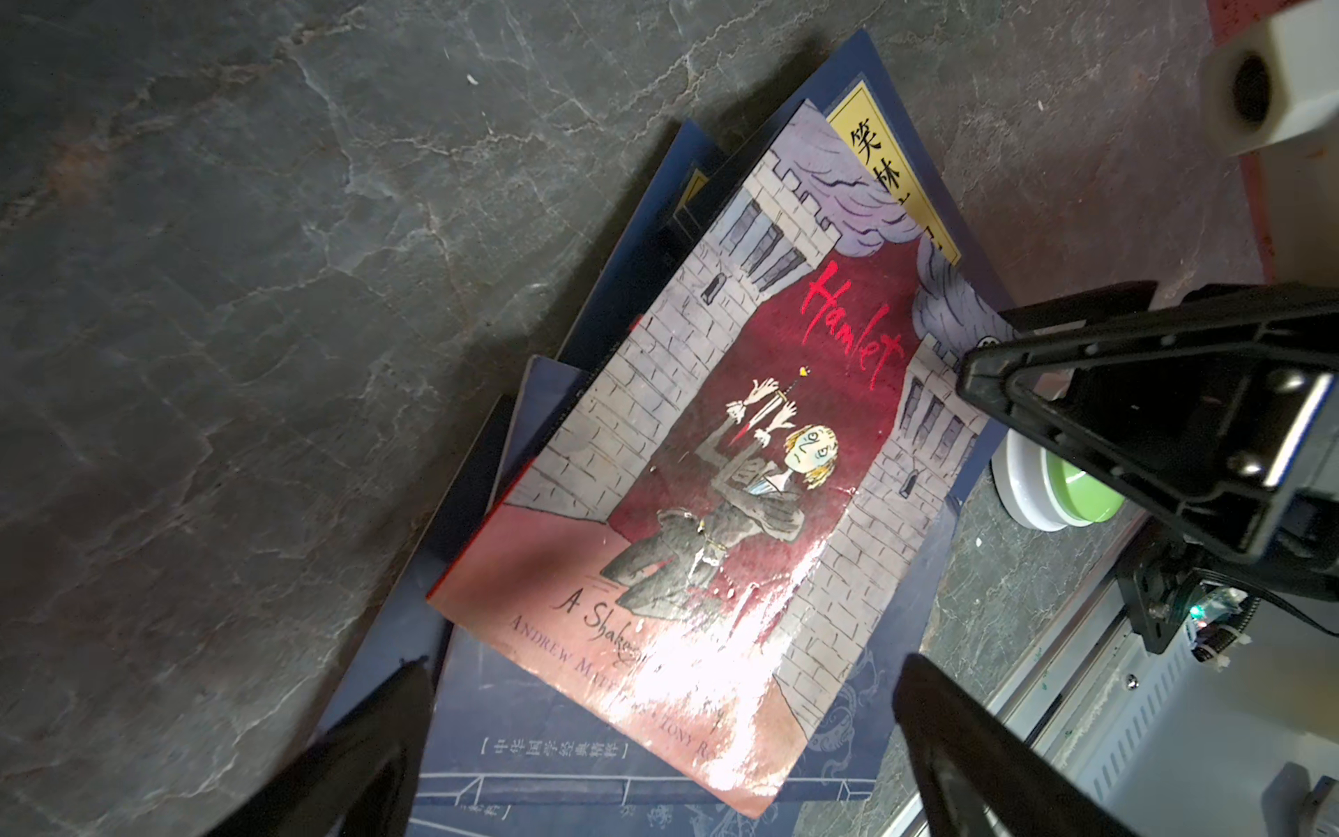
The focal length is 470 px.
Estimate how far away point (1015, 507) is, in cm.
26.7
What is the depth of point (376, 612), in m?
0.15
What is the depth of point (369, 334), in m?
0.15
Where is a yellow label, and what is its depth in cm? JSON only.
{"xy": [858, 123], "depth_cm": 20.6}
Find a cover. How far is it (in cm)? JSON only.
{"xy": [681, 570], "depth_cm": 15.5}
